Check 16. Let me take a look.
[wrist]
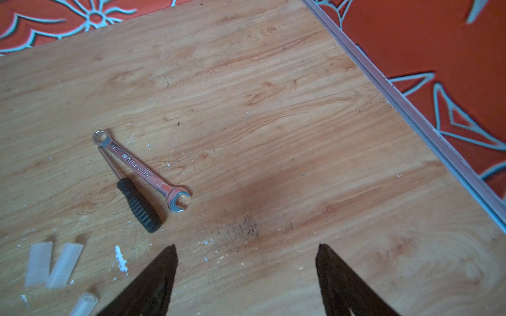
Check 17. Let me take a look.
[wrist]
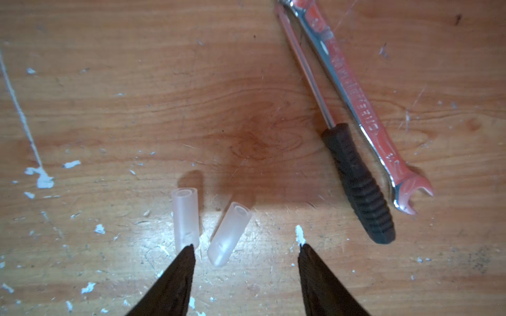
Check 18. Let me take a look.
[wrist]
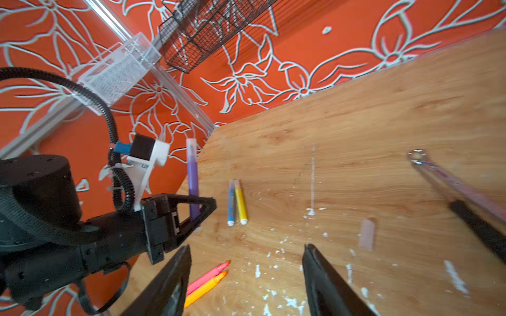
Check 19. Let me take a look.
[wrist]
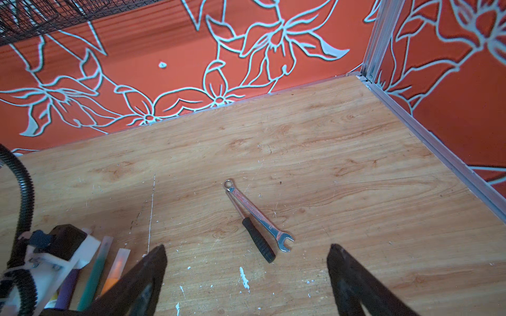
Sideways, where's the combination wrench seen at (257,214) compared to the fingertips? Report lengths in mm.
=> right: 21 millimeters
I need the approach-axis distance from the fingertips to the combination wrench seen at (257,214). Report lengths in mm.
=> around 173 millimeters
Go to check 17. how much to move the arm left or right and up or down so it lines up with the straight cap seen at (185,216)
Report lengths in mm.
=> left: 36 millimeters; up: 7 millimeters
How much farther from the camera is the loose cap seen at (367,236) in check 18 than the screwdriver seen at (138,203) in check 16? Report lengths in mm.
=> 60 millimeters
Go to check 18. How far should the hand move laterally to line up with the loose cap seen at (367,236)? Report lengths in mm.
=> right: 172 millimeters
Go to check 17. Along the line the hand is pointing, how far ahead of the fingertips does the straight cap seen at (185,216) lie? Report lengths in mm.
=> around 19 millimeters
